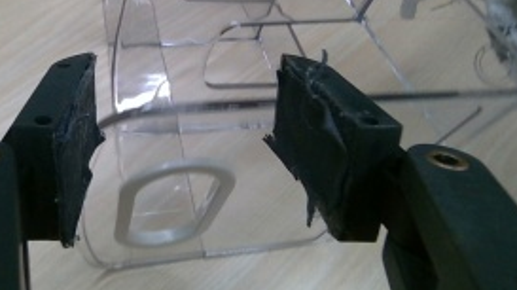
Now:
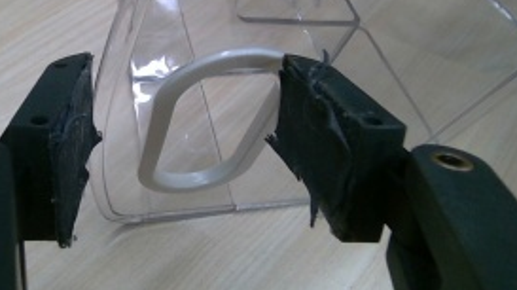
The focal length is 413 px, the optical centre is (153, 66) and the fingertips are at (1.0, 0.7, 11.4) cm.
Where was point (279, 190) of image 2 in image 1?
[243, 239]
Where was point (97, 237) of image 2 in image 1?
[84, 282]
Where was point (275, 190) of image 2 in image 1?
[240, 239]
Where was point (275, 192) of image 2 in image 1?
[240, 241]
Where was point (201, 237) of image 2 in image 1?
[175, 280]
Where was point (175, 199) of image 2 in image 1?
[150, 250]
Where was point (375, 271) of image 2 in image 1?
out of view
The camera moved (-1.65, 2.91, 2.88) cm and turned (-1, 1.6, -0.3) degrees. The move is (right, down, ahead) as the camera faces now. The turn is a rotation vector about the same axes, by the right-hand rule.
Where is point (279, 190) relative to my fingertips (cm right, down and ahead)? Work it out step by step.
In image 1: (243, 239)
Lens distortion: small
With the camera's turn undone = (243, 239) rotated by (1, -1.6, 0.3) degrees = (230, 230)
Shift in x = 230 - 279 = -49 px
Pixels from centre = 230 - 153 = 77 px
Depth = (focal length · move right - pixels from centre · move ahead) / shift = (413 · (-1.65) - 77 · 2.88) / (-49) = (-681.45 - 221.76) / (-49) = -903.21 / (-49) = 18.4 cm
Right of the camera = (x - centre x) · depth / focal length = (279 - 153) · 18.4 / 413 = 5.6 cm
Down from the camera = (y - centre y) · depth / focal length = (190 - 66) · 18.4 / 413 = 5.5 cm
From the fingertips = (right, down, depth) - fingertips = (5.6, 5.5, 18.4) - (1.0, 0.7, 11.4) = (4.6, 4.8, 7.0) cm
Between the fingers? no
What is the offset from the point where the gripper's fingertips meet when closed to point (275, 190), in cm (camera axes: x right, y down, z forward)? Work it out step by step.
In image 1: (240, 239)
Lens distortion: small
With the camera's turn undone = (240, 239) rotated by (1, -1.6, 0.3) degrees = (227, 230)
Shift in x = 227 - 275 = -48 px
Pixels from centre = 227 - 153 = 74 px
Depth = (focal length · move right - pixels from centre · move ahead) / shift = (413 · (-1.65) - 74 · 2.88) / (-48) = (-681.45 - 213.12) / (-48) = -894.57 / (-48) = 18.6 cm
Right of the camera = (x - centre x) · depth / focal length = (275 - 153) · 18.6 / 413 = 5.5 cm
Down from the camera = (y - centre y) · depth / focal length = (190 - 66) · 18.6 / 413 = 5.6 cm
From the fingertips = (right, down, depth) - fingertips = (5.5, 5.6, 18.6) - (1.0, 0.7, 11.4) = (4.5, 4.9, 7.2) cm
Between the fingers? no
